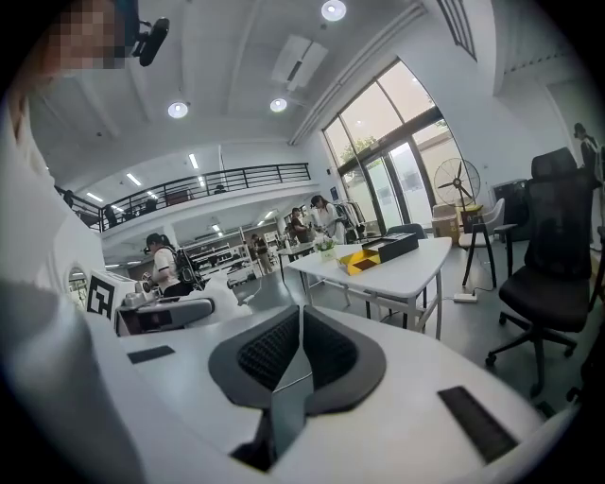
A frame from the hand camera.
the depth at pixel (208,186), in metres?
About 4.065 m
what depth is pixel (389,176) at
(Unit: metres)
About 3.373 m
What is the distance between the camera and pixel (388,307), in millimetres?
About 745 mm
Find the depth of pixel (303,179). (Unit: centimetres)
About 558.1 cm
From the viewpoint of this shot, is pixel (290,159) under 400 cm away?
No
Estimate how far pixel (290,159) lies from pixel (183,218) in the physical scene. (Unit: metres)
About 4.456 m
